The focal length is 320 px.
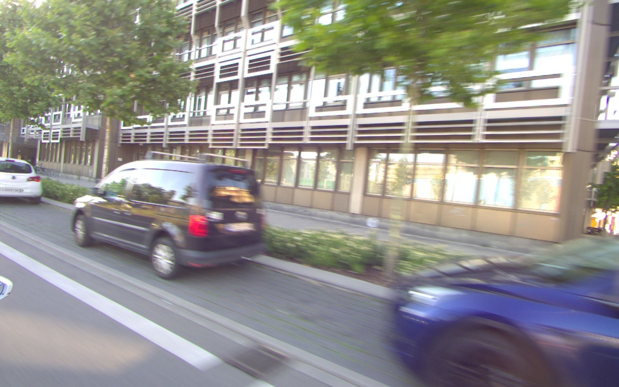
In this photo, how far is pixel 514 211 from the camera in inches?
440

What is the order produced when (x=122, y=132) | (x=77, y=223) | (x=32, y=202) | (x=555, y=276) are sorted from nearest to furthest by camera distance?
(x=555, y=276) < (x=77, y=223) < (x=32, y=202) < (x=122, y=132)

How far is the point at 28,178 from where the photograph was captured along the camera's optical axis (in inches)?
421

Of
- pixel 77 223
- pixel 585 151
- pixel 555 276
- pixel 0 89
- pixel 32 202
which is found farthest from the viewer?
pixel 0 89

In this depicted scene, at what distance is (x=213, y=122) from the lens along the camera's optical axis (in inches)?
768

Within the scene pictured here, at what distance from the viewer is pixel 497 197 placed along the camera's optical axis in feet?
38.7

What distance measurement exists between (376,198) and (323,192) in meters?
2.90

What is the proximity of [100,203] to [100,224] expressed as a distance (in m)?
0.38

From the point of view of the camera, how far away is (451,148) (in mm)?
12565

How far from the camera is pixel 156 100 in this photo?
1146 cm

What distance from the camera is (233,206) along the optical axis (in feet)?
16.6

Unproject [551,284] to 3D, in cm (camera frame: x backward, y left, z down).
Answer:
(-242, -183, 61)

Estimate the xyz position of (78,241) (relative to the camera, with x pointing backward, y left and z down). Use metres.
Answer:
(-6.22, 4.54, 0.73)

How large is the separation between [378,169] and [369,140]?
7.35ft

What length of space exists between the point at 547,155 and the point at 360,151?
23.2ft

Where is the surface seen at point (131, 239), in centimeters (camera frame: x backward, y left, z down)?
(-530, 298, 59)

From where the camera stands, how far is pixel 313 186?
16.3 meters

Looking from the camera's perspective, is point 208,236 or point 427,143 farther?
point 427,143

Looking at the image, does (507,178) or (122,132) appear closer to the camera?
(507,178)

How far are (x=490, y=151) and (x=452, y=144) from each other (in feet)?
4.45

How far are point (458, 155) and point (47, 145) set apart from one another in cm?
3924

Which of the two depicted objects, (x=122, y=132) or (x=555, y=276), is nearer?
(x=555, y=276)

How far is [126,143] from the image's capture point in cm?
2619
